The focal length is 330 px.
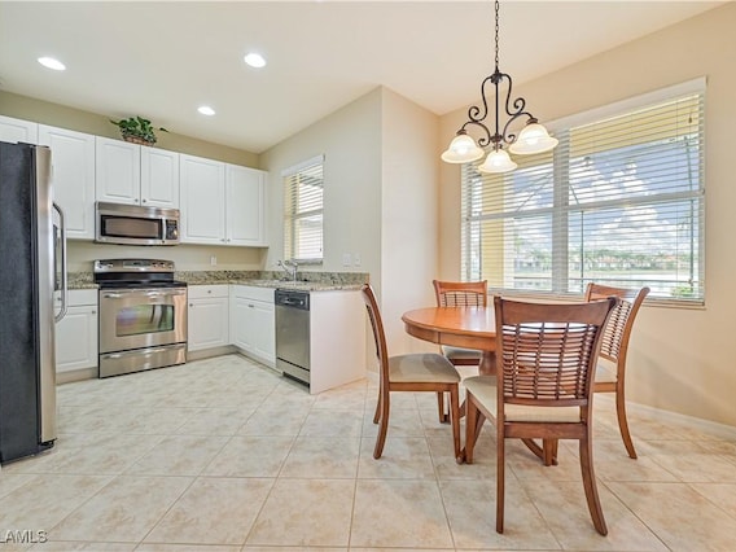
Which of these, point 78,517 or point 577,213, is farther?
point 577,213

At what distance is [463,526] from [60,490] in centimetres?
192

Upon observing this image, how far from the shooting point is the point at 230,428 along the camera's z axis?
231cm

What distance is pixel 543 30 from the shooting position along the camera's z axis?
236 centimetres

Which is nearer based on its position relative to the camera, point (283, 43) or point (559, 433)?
point (559, 433)

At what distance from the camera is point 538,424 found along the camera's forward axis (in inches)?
55.3

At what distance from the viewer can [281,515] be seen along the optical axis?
4.86ft

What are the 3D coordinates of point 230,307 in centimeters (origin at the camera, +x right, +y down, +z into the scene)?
(-173, 40, 421)

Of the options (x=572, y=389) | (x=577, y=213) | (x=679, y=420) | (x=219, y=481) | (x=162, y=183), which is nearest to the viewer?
(x=572, y=389)

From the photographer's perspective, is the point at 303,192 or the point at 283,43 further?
the point at 303,192

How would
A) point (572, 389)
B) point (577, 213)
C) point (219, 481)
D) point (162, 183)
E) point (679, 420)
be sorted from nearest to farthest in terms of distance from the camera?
point (572, 389)
point (219, 481)
point (679, 420)
point (577, 213)
point (162, 183)

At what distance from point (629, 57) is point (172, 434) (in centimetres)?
420

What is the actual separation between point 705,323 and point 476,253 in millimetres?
1774

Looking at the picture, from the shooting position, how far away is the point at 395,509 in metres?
1.51

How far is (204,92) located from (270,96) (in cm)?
62

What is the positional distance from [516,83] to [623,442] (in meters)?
2.98

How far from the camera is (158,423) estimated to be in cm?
238

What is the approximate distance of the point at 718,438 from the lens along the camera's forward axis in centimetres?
210

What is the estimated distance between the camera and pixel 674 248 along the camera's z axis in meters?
2.33

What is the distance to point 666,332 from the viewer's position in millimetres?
2337

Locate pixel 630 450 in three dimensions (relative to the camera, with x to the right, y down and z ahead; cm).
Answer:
(150, 100, 189)

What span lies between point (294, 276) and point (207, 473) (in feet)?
8.33

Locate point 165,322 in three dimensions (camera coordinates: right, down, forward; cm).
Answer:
(-224, 51, 372)
